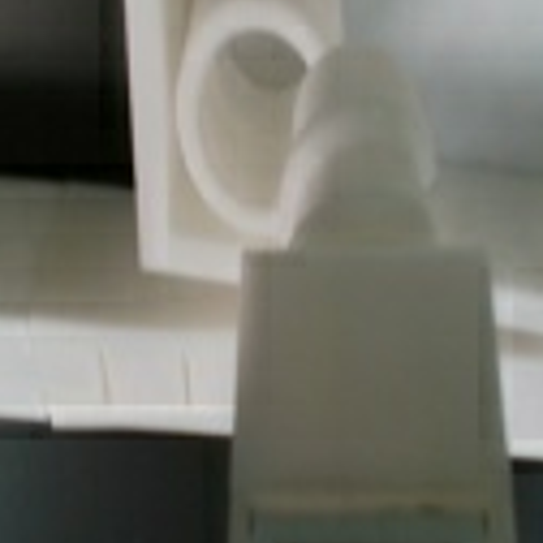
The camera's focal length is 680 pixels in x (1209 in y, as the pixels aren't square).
Is point (191, 510) in front of the round white socket located at (252, 84), as seen from the camera? (Y/N) Answer: N.
Less than 30 centimeters from the camera: is that where point (152, 437) is? (Y/N) Answer: Y.
Is the distance from the camera to point (15, 170) greater than the distance to point (140, 19)? (Y/N) Answer: Y.
Work out how far point (390, 32) is from the camera's viewpoint. Use centimeters. Tell me briefly. Answer: 15.7 centimeters from the camera.
What's the straight distance from the round white socket located at (252, 84) over to point (140, 19) (centimeters)? Tell me briefly. Answer: Roughly 3.4 centimeters.
